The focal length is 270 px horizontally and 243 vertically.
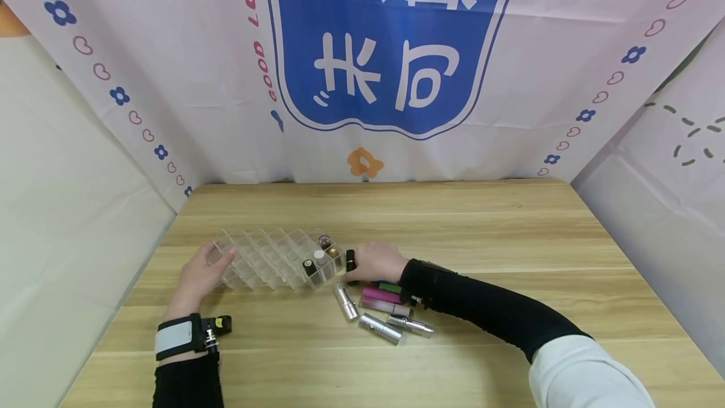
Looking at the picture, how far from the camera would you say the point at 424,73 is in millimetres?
498

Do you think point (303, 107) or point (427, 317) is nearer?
point (427, 317)

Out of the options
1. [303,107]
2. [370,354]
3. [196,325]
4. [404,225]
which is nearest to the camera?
[196,325]

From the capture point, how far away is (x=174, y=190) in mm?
647

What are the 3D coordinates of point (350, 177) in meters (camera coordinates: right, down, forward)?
(-0.054, -0.080, 0.725)

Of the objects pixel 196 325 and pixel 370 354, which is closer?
pixel 196 325

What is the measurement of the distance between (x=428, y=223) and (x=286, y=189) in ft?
1.26

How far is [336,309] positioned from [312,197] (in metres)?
0.32

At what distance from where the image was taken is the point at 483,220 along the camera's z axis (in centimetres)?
64.1

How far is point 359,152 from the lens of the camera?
662 millimetres

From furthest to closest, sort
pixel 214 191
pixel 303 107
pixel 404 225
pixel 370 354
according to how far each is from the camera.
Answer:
1. pixel 214 191
2. pixel 404 225
3. pixel 303 107
4. pixel 370 354

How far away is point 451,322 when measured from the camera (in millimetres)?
480

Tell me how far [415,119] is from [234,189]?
506mm

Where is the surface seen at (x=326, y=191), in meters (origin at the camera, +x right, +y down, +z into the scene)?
(-0.116, -0.038, 0.716)

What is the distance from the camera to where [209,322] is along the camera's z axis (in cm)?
42.3

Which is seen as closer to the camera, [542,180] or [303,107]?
[303,107]

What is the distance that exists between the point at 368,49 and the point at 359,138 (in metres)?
0.22

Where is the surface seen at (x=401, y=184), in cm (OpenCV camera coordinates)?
(8.3, -6.0, 73.5)

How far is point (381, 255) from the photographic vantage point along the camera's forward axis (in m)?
0.46

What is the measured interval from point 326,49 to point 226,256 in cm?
43.7

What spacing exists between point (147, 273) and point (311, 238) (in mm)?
337

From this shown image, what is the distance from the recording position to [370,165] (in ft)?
2.25

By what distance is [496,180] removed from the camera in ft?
2.51
